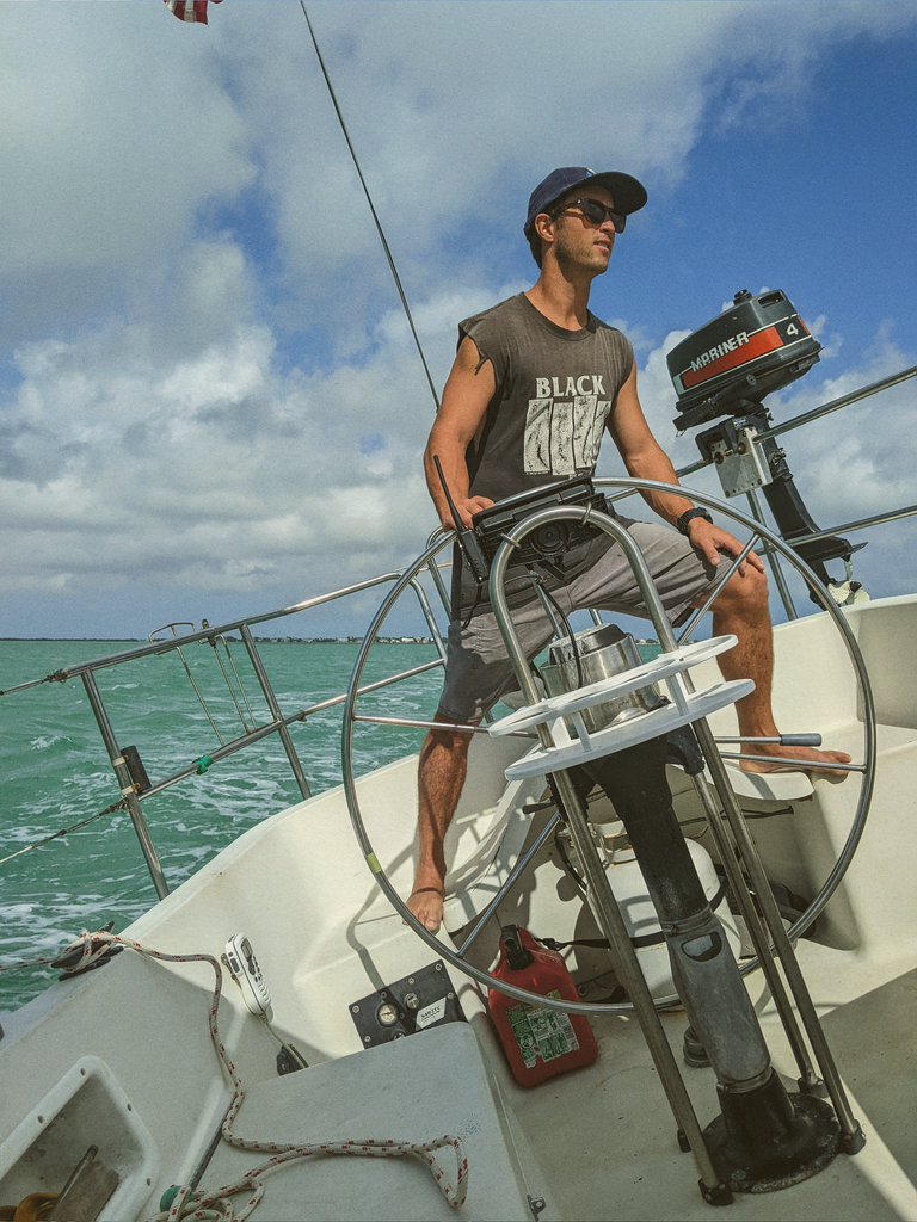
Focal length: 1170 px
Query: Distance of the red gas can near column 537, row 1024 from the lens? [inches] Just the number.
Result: 85.4
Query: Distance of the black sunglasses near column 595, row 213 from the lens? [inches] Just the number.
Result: 98.0
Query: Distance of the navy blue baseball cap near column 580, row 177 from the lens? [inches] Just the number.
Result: 96.7
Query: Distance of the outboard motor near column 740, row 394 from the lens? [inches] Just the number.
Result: 133.5
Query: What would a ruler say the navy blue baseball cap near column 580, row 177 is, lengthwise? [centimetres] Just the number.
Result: 24.5
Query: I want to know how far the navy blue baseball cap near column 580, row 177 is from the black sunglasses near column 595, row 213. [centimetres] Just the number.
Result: 7.8
